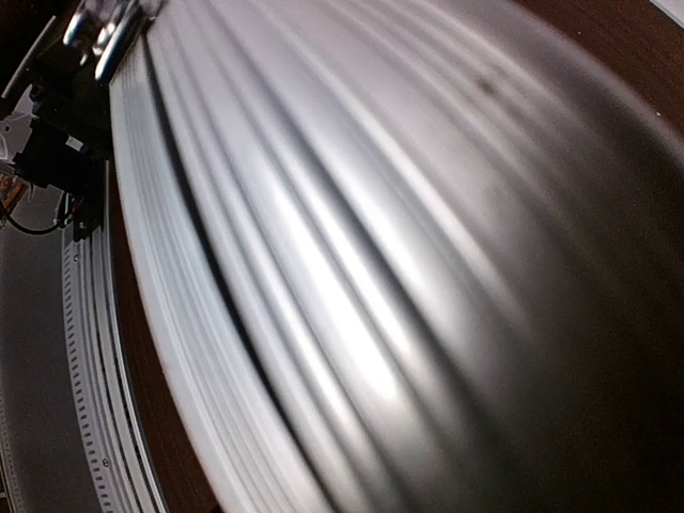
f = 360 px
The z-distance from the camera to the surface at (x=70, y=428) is 341 mm.
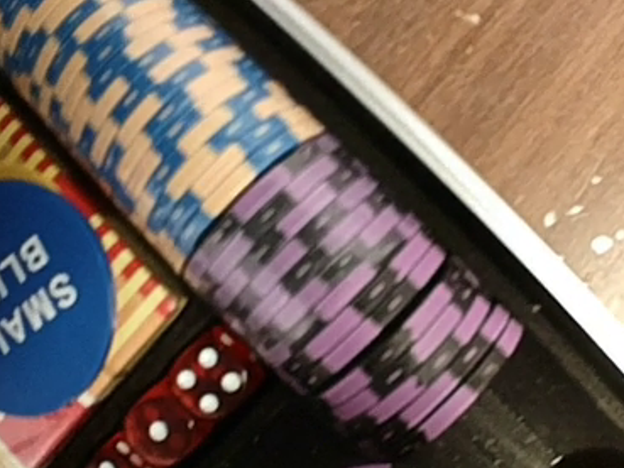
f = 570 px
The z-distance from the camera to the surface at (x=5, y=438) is 113 mm.
